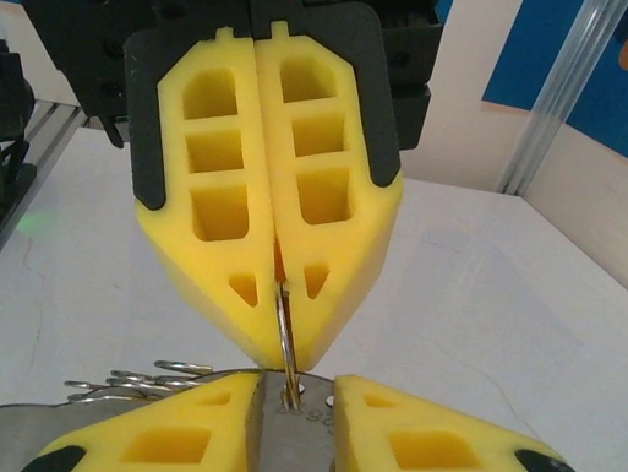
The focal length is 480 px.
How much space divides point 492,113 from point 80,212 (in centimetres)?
65.3

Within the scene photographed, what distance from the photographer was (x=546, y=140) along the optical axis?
0.822 m

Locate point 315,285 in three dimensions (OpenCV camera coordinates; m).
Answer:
(0.000, 0.009, 0.088)

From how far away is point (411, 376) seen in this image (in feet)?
1.276

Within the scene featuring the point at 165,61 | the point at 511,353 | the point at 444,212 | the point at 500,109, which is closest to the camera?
the point at 165,61

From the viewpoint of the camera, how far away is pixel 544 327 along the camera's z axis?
0.499 meters

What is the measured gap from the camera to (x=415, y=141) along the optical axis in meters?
0.155

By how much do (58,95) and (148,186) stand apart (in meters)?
0.690

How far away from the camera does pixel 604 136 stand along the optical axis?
72.3cm

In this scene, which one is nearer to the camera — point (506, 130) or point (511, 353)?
point (511, 353)

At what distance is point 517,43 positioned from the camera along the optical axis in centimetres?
74.4

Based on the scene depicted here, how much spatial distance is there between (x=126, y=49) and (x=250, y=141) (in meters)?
0.032

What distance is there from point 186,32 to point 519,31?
0.773 meters

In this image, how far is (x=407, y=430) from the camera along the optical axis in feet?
0.234

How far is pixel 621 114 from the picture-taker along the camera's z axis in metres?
0.701

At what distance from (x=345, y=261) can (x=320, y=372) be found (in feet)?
0.974

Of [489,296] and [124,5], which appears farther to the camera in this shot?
[489,296]

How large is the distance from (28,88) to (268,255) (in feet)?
1.238

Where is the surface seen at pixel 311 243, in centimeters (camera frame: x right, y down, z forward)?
(-0.1, 0.1, 8.7)

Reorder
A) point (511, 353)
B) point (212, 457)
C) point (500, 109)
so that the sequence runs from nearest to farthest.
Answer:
point (212, 457) → point (511, 353) → point (500, 109)

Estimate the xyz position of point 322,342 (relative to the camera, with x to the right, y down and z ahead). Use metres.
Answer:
(0.001, 0.019, 0.089)

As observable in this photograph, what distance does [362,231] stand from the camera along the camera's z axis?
88 mm

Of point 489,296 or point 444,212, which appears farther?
point 444,212
